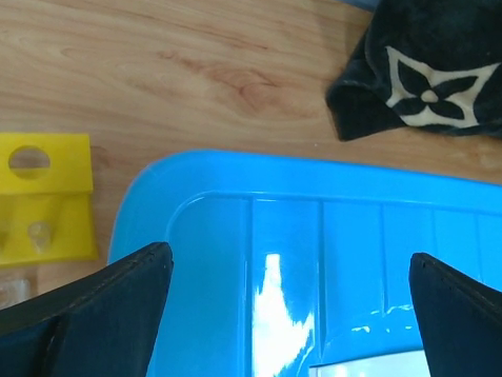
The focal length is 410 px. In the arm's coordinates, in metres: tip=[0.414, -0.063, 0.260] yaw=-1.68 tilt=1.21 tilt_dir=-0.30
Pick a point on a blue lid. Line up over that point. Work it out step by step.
Blue lid: at (292, 250)
Going straight down, the gripper lands at: (234, 275)
Gap right in the picture ≈ 0.031 m
Gap up in the picture ≈ 0.016 m
Picture right, in the arm's axes = (cos(yaw), sin(yaw)) = (cos(-1.68), sin(-1.68)) = (-0.109, -0.994)
Picture up, in the arm's axes = (-sin(yaw), cos(yaw)) = (0.994, -0.109)
Move = gap right × picture right + gap up × picture up = 0.031 × (-0.109, -0.994) + 0.016 × (0.994, -0.109) = (0.013, -0.033) m
Target = tip + move = (0.414, -0.063) + (0.013, -0.033) = (0.427, -0.096) m
Distance to move = √(0.013² + (-0.033)²) = 0.035 m
Lined up to begin with (within 0.02 m)? 0.035 ≥ 0.02, so no
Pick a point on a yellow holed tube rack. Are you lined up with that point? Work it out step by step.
Yellow holed tube rack: at (16, 213)
Going straight down, the gripper lands at: (234, 275)
Gap right in the picture ≈ -0.121 m
Gap up in the picture ≈ 0.053 m
Picture right, in the arm's axes = (cos(yaw), sin(yaw)) = (cos(-1.68), sin(-1.68)) = (-0.109, -0.994)
Picture up, in the arm's axes = (-sin(yaw), cos(yaw)) = (0.994, -0.109)
Move = gap right × picture right + gap up × picture up = -0.121 × (-0.109, -0.994) + 0.053 × (0.994, -0.109) = (0.066, 0.114) m
Target = tip + move = (0.414, -0.063) + (0.066, 0.114) = (0.480, 0.051) m
Distance to move = √(0.066² + 0.114²) = 0.132 m
Lined up (within 0.02 m)? 0.132 ≥ 0.02, so no
